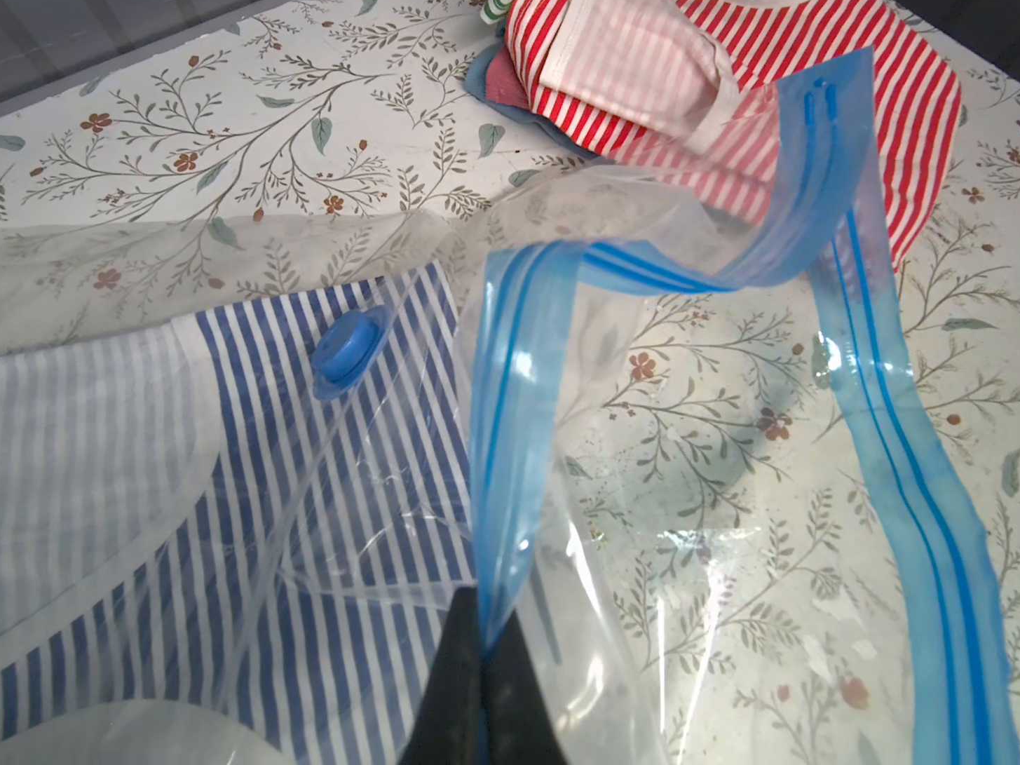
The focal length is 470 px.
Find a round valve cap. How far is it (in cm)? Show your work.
Location: (349, 353)
Opposite edges: (325, 334), (369, 363)
Apparent size = √((369 - 325)² + (363 - 334)²) = 53 px
Real size ≈ 2.9 cm
Depth = focal length × real size / apparent size = 470 × 2.9 / 53 = 25.7 cm
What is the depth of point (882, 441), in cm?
25.7
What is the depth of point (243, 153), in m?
0.322
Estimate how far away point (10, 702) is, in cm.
19.8
